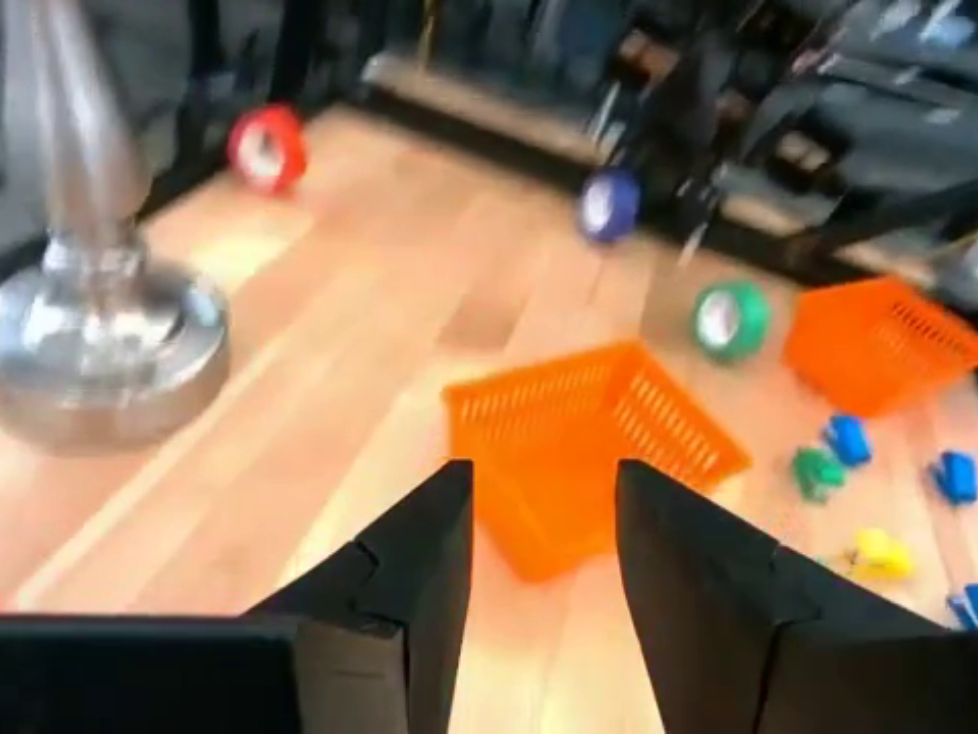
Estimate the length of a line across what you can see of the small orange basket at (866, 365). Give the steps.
True span ≈ 12.9 cm
Edges: (800, 299), (936, 388)
Span in the image = √((936 − 800)² + (388 − 299)²) = 163 px
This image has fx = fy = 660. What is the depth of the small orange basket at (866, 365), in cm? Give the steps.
Depth = focal length × true span / span in the image = 660 × 12.9 / 163 = 52.2 cm
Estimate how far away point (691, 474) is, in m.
0.40
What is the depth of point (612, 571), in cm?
37.1
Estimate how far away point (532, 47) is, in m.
3.00
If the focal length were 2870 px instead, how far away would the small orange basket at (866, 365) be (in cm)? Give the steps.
Depth = focal length × true span / span in the image = 2870 × 12.9 / 163 = 227.1 cm
